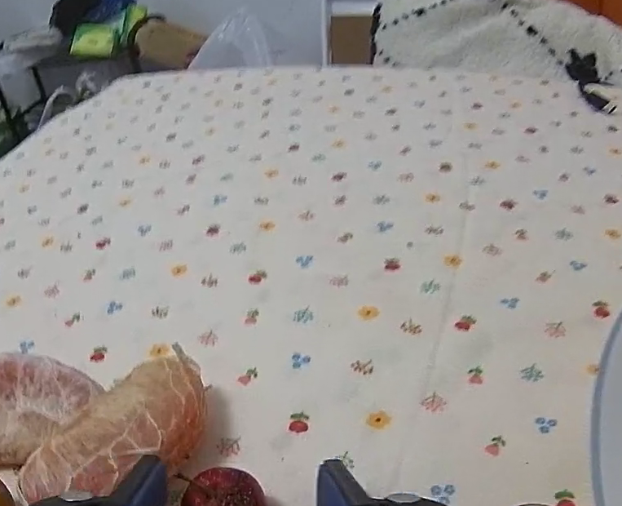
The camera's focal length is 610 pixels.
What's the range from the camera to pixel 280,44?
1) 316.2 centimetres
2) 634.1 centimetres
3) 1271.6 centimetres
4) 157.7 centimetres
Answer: 4
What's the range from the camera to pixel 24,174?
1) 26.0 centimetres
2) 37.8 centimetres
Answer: 2
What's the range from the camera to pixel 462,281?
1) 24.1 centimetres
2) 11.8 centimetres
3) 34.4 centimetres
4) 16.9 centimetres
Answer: 1
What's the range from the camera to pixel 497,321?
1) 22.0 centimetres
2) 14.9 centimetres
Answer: 1
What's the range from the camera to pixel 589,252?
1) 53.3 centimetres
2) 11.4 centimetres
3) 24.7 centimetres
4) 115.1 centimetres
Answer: 3
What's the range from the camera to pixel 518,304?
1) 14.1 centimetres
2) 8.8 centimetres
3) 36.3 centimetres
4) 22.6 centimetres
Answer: 4
